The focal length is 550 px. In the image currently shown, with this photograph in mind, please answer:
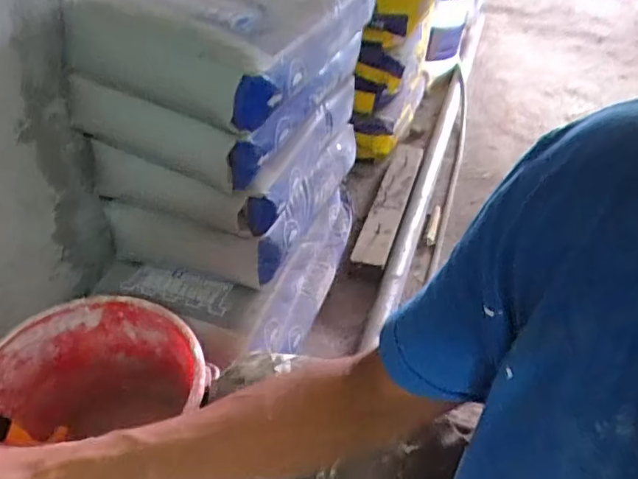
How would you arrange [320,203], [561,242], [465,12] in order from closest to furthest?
[561,242] < [320,203] < [465,12]

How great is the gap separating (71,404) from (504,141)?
1.301 meters

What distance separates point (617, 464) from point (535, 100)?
5.664 ft

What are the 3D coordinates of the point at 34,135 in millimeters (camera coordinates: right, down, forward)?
(-372, -136, 717)

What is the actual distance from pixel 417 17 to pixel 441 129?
0.356 meters

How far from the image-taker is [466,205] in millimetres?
1412

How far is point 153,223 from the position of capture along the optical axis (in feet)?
2.672

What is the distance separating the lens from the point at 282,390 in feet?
1.329

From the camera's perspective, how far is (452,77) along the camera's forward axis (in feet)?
6.459

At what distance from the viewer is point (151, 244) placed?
836 millimetres

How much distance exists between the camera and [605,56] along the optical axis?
1.935 m

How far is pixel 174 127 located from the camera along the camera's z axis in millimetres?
705

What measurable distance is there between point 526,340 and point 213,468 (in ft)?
0.758

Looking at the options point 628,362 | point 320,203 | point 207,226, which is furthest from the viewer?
point 320,203

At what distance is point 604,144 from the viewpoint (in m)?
0.254

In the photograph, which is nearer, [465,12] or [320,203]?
[320,203]

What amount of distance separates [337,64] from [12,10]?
0.493 meters

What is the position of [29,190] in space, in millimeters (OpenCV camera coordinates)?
(-392, -66, 743)

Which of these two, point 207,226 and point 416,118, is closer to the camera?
point 207,226

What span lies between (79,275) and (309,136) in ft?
1.419

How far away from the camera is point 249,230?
77.7 cm

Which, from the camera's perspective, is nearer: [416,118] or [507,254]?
[507,254]

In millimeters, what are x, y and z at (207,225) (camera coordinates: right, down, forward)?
(-159, -19, 783)
